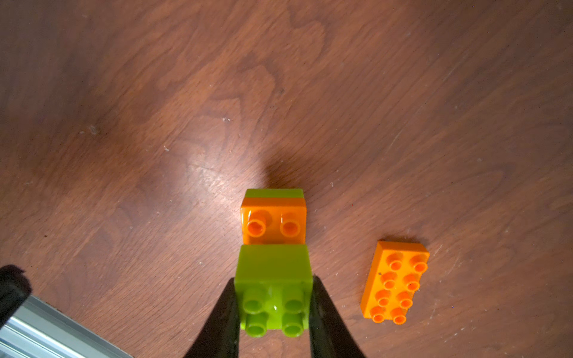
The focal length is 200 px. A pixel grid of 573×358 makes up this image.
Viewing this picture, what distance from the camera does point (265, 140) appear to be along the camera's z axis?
12.3 centimetres

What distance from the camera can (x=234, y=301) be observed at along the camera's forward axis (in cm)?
8.0

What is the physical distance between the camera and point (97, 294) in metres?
0.173

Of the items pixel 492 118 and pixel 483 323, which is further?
pixel 483 323

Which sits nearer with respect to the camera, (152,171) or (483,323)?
(152,171)

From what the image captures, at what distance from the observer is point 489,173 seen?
12.9 cm

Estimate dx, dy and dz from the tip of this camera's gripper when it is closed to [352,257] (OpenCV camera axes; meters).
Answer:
(0.057, 0.008, 0.058)

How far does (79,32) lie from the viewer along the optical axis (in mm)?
105

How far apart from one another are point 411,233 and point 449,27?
4.62 inches

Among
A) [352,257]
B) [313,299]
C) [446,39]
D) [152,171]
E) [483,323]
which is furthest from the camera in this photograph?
[483,323]

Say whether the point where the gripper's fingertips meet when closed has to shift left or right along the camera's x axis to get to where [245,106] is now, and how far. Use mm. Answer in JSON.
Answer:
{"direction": "left", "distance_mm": 19}

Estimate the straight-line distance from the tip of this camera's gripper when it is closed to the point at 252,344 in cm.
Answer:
14.3

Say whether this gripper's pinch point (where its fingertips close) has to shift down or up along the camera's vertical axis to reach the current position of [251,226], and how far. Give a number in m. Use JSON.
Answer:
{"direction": "up", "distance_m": 0.027}

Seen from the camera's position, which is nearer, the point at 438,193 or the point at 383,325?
the point at 438,193

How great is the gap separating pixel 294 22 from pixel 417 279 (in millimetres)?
176

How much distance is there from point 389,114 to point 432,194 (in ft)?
0.203

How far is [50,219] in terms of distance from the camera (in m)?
0.146

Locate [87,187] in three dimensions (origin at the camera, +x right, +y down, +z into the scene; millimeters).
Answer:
(-129, 8, 137)

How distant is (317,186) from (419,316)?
152mm

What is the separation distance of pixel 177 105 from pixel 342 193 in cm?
11.4

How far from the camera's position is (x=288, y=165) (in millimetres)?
128

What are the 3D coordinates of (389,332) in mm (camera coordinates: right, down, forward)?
(103, 134, 183)

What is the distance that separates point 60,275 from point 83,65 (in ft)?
0.532

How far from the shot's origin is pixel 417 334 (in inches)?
7.23

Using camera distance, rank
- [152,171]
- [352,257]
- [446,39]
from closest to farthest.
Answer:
[446,39]
[152,171]
[352,257]

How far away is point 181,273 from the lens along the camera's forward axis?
16.2 centimetres

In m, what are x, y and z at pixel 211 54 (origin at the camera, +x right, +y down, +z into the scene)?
(-0.035, -0.060, 0.107)
